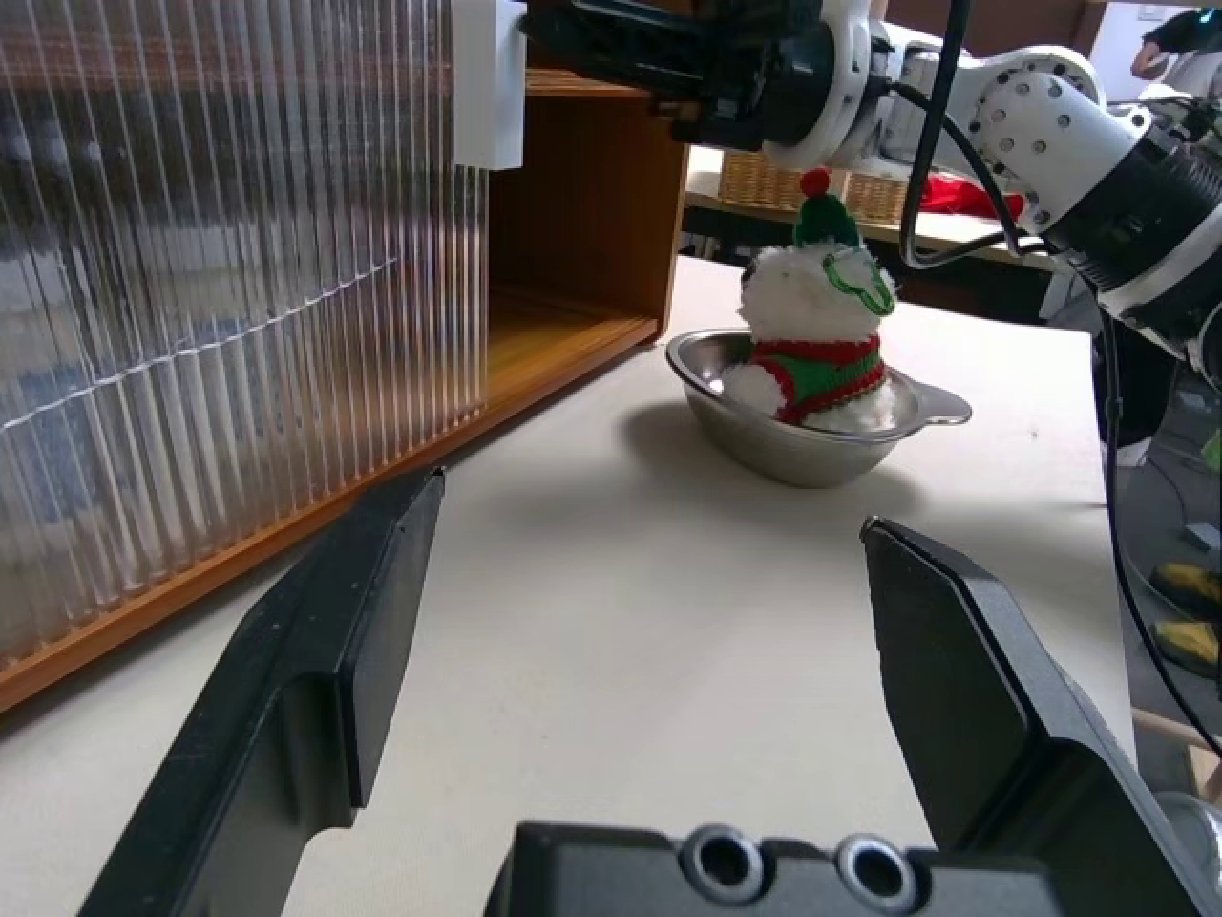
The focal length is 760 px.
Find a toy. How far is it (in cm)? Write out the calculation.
Location: (816, 295)
Opposite edges: (741, 300), (894, 300)
Span in pixels = 894 - 741 = 153 px
Actual span ≈ 7.3 cm
Depth = focal length * actual span / span in pixels = 760 * 7.3 / 153 = 36.3 cm
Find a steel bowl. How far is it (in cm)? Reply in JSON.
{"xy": [799, 457], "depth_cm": 35.5}
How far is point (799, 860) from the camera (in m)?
0.060
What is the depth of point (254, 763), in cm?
6.1
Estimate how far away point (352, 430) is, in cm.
28.6
